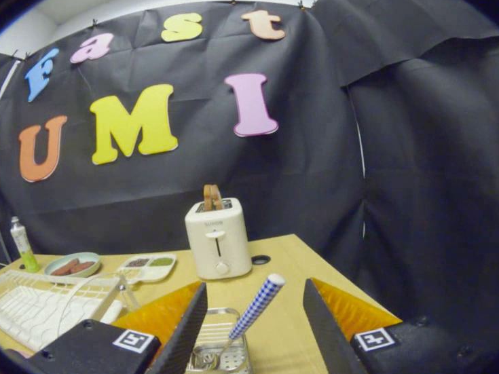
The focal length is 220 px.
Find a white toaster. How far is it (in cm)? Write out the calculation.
Location: (215, 226)
Endpoints: (189, 244), (245, 234)
Size in the image = sqrt((245 - 189)**2 + (244 - 234)**2) = 57 px
True size ~ 11.8 cm
Depth = focal length * true size / size in the image = 220 * 11.8 / 57 = 45.5 cm
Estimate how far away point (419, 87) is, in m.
0.416
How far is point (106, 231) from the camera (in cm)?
66.2
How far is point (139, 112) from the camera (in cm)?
65.1
